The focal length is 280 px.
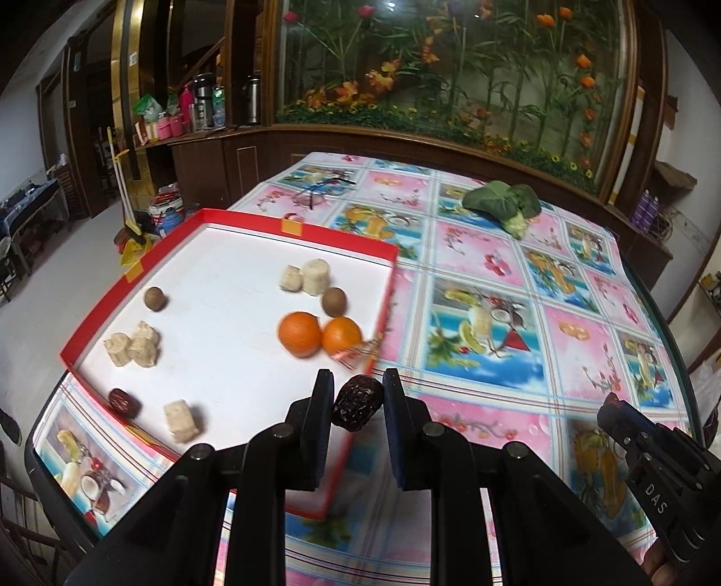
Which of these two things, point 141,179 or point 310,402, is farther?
point 141,179

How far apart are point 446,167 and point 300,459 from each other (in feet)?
4.242

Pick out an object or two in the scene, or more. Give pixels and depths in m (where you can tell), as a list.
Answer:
- white floor (233, 289): 0.249 m
- glossy pink-and-blue fruit-print tablecloth (486, 311): 0.269 m
- wrinkled dark red date (124, 402)
- small round brown fruit (155, 299): 0.208 m

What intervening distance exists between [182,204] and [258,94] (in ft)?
2.674

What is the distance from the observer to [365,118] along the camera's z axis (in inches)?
42.54

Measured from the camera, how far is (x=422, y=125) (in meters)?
1.065

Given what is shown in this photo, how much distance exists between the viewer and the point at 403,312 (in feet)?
0.853

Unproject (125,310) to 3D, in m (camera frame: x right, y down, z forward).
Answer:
(-0.235, 0.006, 0.210)

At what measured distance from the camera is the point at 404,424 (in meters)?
0.083

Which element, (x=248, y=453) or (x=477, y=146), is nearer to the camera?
(x=248, y=453)

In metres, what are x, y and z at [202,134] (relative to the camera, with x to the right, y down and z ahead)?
(-0.836, -0.921, 1.118)

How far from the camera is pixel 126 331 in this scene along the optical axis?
0.194 metres

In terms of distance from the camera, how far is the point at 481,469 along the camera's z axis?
65 millimetres

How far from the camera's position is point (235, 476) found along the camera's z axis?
6.5 cm

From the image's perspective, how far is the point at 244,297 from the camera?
0.800 ft

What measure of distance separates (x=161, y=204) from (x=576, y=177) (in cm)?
235.7

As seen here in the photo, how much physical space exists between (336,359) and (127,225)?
2160 millimetres

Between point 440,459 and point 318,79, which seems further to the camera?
point 318,79
